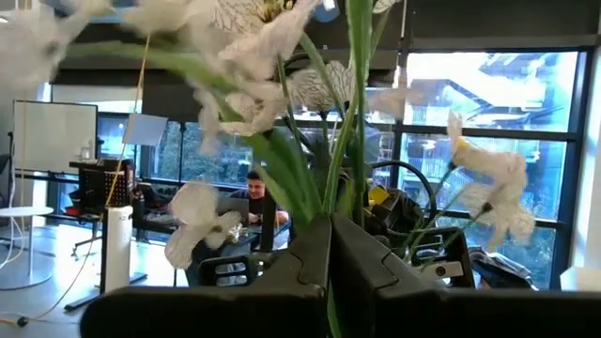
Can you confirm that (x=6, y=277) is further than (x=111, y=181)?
Yes

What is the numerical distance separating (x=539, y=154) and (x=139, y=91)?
4.34 metres

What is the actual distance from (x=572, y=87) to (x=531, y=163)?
0.79m

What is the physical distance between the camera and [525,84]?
2.94m

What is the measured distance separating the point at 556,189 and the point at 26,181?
5710 mm

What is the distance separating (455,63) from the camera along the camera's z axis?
3.03 metres

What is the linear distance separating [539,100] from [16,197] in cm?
565.7

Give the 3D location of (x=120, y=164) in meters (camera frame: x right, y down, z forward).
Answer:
(-1.262, -0.051, 2.082)

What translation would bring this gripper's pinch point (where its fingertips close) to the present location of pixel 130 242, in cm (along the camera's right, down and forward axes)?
(-116.1, 45.2, 190.3)

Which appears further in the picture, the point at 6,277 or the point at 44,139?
the point at 44,139

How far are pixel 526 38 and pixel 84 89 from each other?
478.7 centimetres

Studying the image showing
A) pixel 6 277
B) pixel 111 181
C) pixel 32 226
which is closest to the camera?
pixel 111 181

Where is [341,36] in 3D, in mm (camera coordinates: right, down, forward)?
(381, -1369, 3048)

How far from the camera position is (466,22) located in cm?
283.7

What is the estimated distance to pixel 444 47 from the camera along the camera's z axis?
290.0 cm

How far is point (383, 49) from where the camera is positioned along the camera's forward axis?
3.00 meters

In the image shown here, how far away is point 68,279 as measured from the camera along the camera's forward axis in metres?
2.77

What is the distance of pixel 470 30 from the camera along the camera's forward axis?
111.70 inches

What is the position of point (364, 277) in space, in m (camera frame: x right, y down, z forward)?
(0.013, 0.022, 0.064)

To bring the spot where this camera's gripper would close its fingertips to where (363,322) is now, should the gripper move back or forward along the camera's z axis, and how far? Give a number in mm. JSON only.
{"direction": "back", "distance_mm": 43}

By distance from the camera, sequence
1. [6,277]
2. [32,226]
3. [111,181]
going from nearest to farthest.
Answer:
[111,181] → [6,277] → [32,226]

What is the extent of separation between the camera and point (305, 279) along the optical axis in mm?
60

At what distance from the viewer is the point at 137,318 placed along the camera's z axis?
0.117 ft

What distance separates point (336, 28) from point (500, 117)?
1877 mm

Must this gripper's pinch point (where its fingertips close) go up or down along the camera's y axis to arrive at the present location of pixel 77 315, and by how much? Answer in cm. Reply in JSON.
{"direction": "down", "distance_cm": 106.1}

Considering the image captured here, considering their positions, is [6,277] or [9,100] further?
[9,100]

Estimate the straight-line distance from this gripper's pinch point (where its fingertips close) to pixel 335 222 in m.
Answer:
0.02
